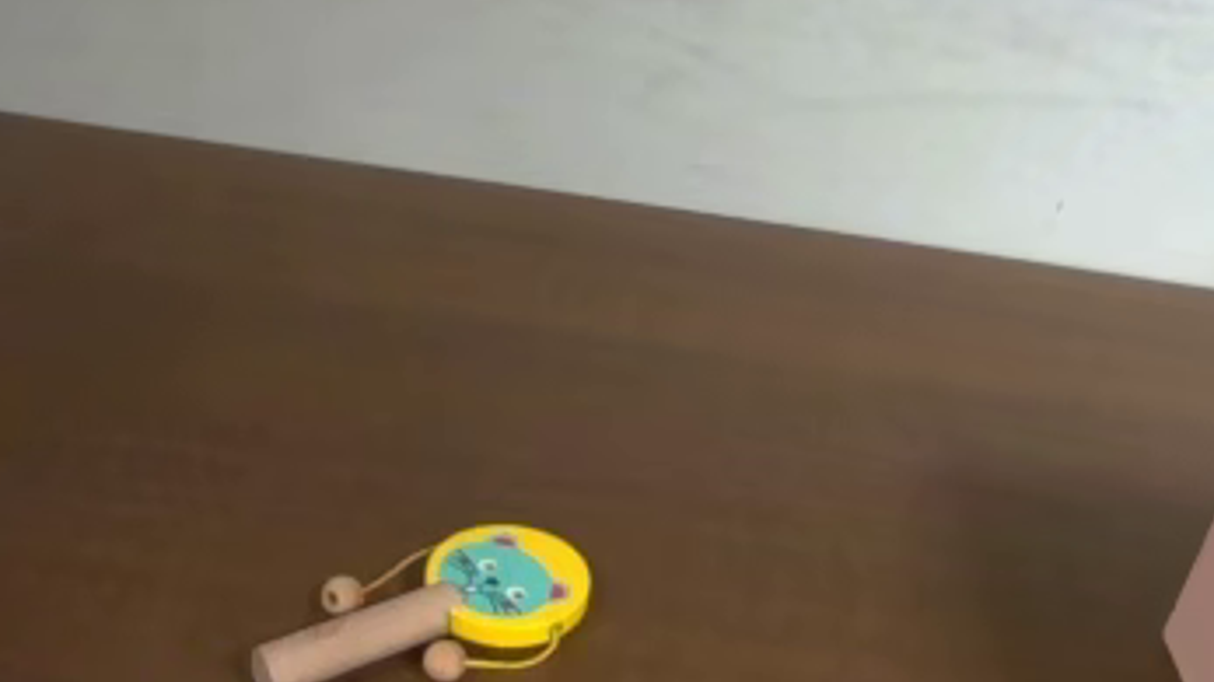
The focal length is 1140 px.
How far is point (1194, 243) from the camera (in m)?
0.610
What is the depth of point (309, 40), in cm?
59.5
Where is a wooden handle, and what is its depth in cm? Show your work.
Pixel: (386, 631)
Endpoints: (253, 677), (457, 603)
Size in the image = sqrt((457 - 253)^2 + (677 - 603)^2) = 217 px
True size: about 5.8 cm
Distance = focal length * true size / size in the image = 1140 * 5.8 / 217 = 30.5 cm
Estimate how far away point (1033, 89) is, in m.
0.576
